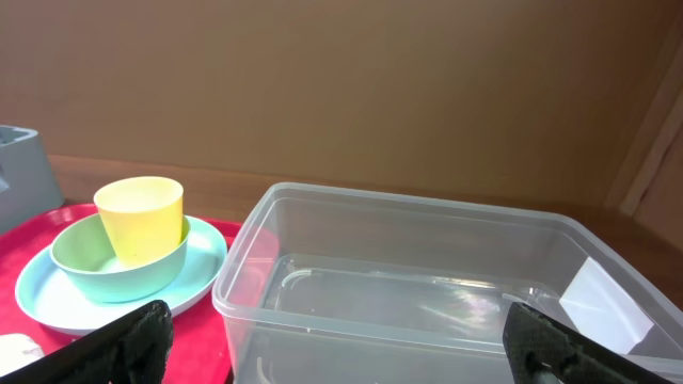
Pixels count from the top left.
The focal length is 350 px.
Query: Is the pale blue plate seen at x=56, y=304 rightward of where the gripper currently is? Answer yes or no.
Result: No.
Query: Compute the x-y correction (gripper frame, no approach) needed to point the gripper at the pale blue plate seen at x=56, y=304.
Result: Left: 0.259 m, down: 0.154 m.
